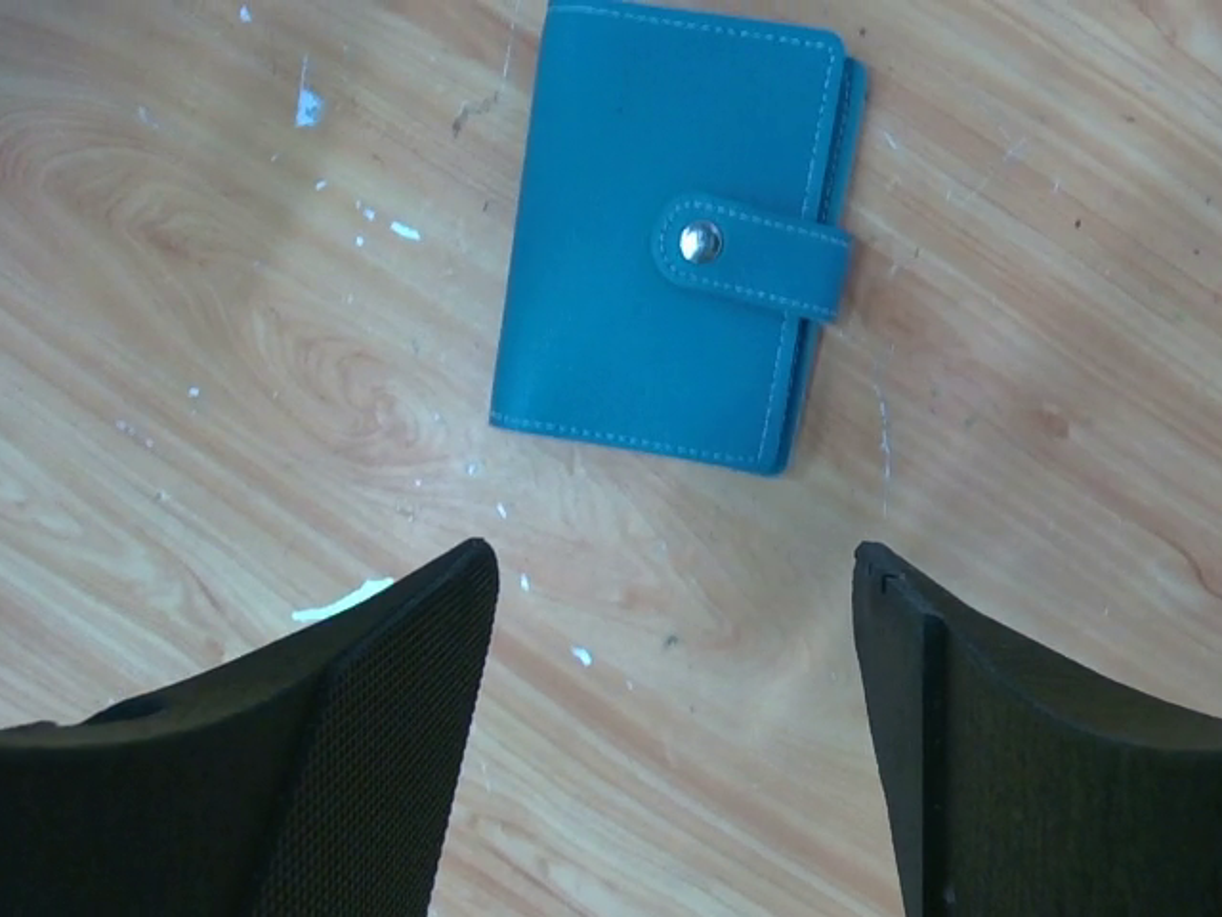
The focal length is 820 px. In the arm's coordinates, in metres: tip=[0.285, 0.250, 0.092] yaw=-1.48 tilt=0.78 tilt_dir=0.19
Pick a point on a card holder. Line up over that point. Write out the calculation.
Card holder: at (669, 258)
Spot straight below the gripper: (711, 502)
Offset right in the image ≈ -0.008 m
Offset up in the image ≈ 0.061 m
Image right, in the arm's axes = (cos(yaw), sin(yaw)) = (cos(-1.48), sin(-1.48)) = (0.091, -0.996)
Image up, in the arm's axes = (-sin(yaw), cos(yaw)) = (0.996, 0.091)
Move = offset right * image right + offset up * image up = -0.008 * (0.091, -0.996) + 0.061 * (0.996, 0.091) = (0.060, 0.014) m
Goal = tip + move = (0.285, 0.250) + (0.060, 0.014) = (0.345, 0.264) m
Distance to move = sqrt(0.060^2 + 0.014^2) = 0.062 m
Lined up already (within 0.02 m)? 0.062 >= 0.02, so no
